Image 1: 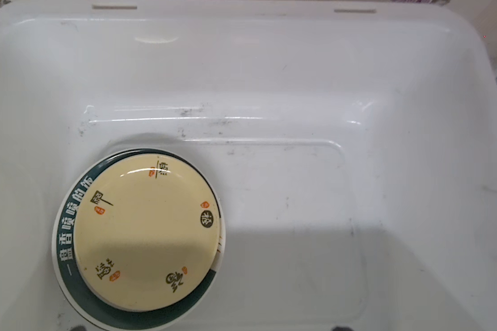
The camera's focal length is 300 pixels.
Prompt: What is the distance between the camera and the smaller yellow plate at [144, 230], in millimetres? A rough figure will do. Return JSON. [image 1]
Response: {"value_mm": 332}

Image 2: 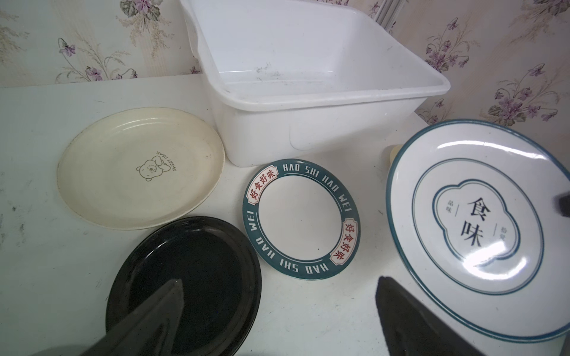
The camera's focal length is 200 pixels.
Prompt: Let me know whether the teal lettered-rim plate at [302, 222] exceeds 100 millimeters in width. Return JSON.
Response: {"value": true}

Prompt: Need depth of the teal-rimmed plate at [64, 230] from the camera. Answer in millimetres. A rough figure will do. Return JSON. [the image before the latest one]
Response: {"value_mm": 322}

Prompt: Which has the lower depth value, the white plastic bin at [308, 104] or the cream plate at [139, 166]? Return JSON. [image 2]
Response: {"value": "white plastic bin"}

